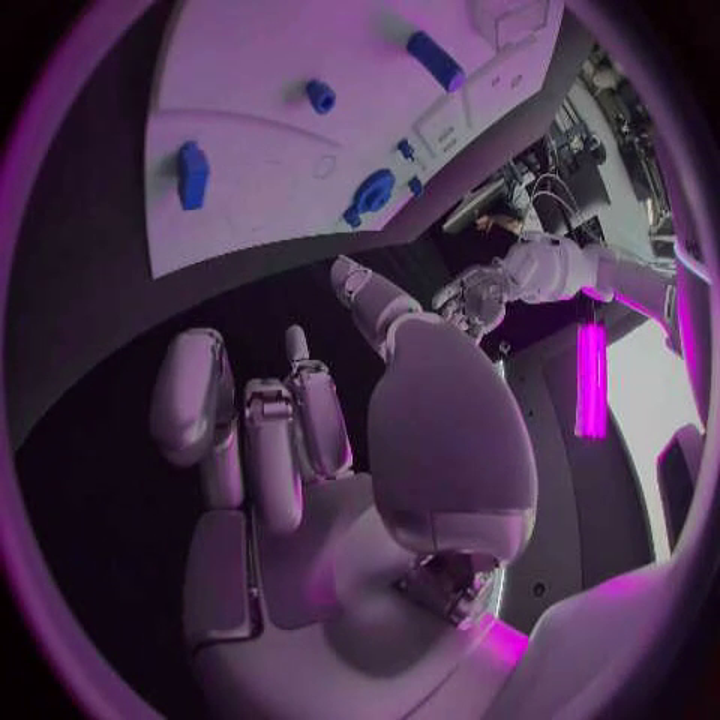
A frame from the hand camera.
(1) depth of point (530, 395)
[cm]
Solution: 188.6
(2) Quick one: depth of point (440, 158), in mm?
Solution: 236
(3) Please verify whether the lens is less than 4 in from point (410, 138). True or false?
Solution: False
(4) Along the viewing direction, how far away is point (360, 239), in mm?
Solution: 379
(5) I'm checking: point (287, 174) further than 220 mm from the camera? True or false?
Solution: False
